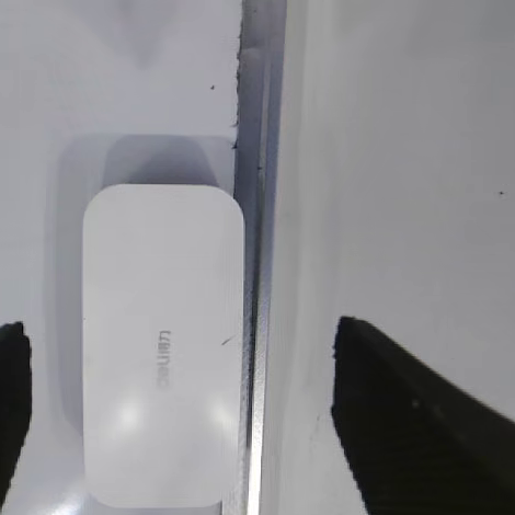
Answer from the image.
my fingertips and the white eraser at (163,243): how far apart?
Answer: Around 8.8 centimetres.
